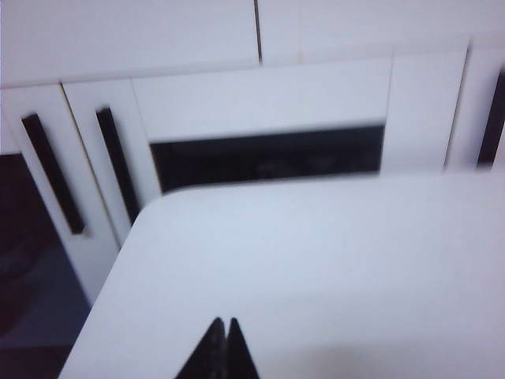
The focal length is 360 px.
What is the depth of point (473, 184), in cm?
33.9
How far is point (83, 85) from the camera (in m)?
0.36
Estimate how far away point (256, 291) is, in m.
0.25
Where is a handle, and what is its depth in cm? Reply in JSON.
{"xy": [32, 124], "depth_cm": 36.3}
